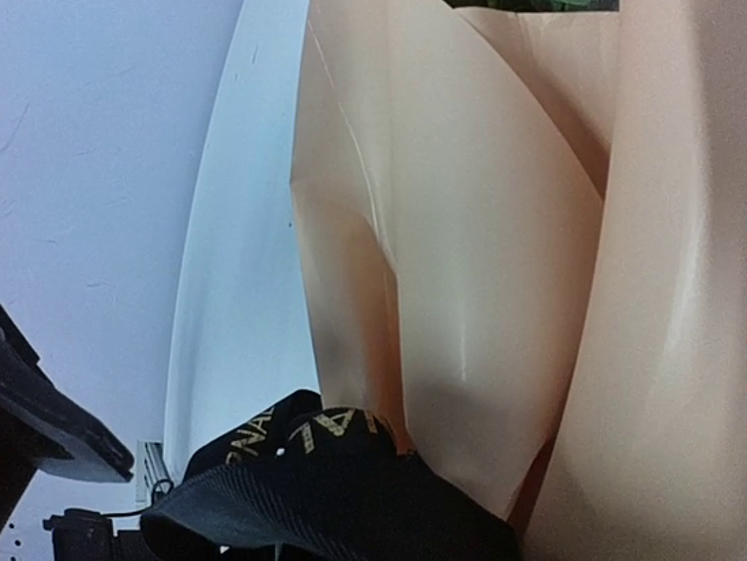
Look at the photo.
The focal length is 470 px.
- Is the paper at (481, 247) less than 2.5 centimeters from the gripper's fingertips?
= No
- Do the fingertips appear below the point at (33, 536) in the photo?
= No
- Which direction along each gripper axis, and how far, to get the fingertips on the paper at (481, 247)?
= Right: 1.4 centimeters / up: 4.9 centimeters / forward: 1.1 centimeters
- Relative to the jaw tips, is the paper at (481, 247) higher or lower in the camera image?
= Higher
